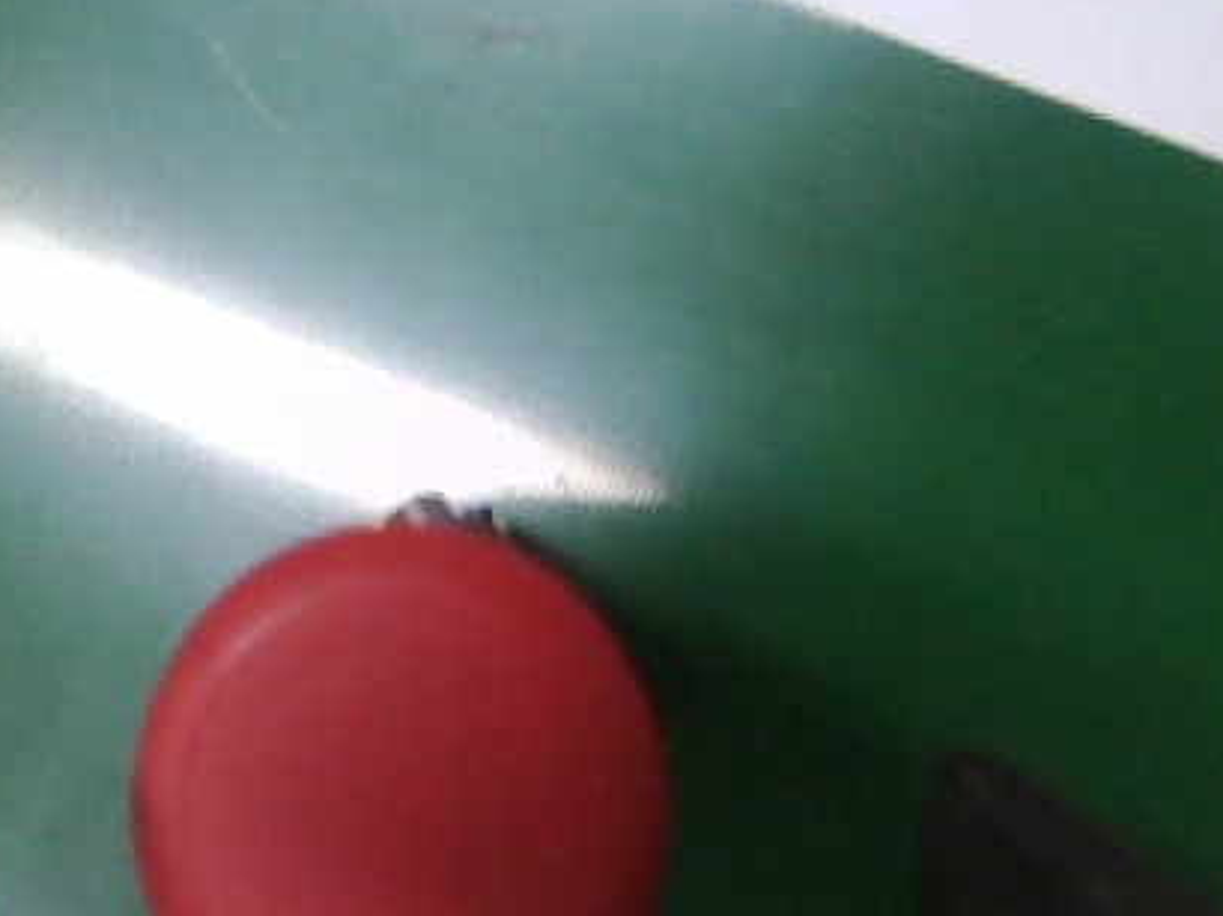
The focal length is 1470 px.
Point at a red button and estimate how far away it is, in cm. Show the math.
Position in the image: (401, 795)
Endpoints: (138, 855), (662, 768)
Apparent size = sqrt((662 - 138)^2 + (855 - 768)^2) = 531 px
True size ≈ 4.3 cm
Distance = focal length * true size / apparent size = 1470 * 4.3 / 531 = 11.9 cm
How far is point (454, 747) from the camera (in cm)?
11.5
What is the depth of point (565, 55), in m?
0.182
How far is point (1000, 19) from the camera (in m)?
0.247
